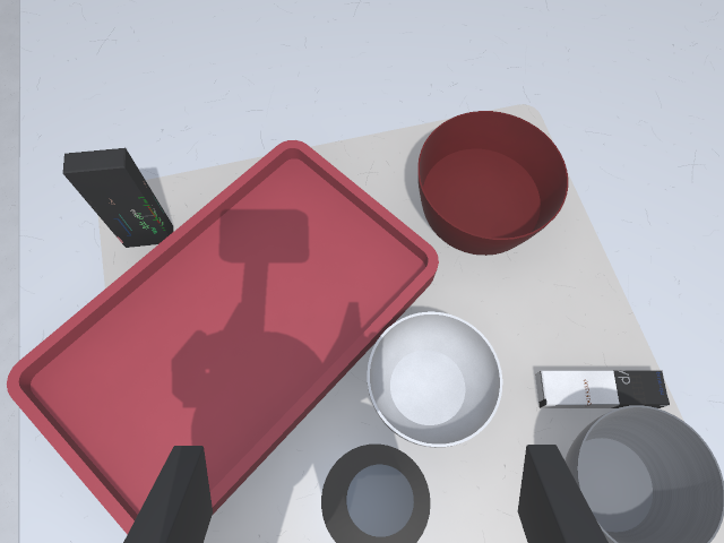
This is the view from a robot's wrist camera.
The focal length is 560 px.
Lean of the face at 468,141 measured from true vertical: 13 degrees
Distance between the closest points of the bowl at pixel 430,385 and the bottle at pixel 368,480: 0.5 inches
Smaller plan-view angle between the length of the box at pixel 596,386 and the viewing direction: 86 degrees
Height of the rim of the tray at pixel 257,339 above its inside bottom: 0.6 inches
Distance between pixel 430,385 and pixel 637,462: 5.7 inches
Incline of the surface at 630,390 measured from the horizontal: 0 degrees
